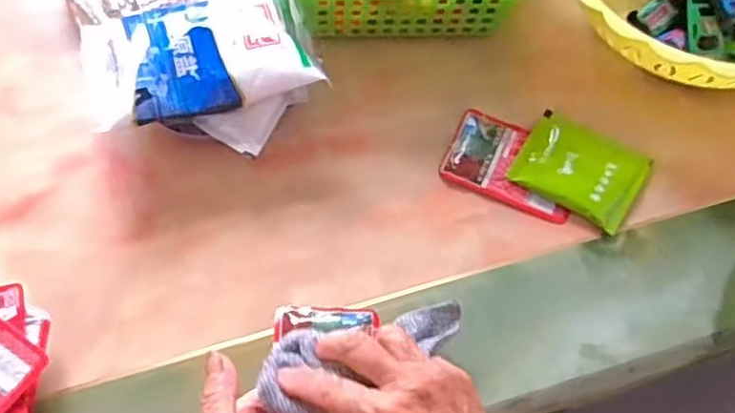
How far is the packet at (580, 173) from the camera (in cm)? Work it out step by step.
Opposite edges: (525, 138), (637, 201)
Actual span ~ 9.6 cm
Apparent span = sqrt((637 - 525)**2 + (201 - 138)**2) = 129 px
Focal length ~ 680 px
Depth = focal length * actual span / apparent span = 680 * 9.6 / 129 = 50.6 cm
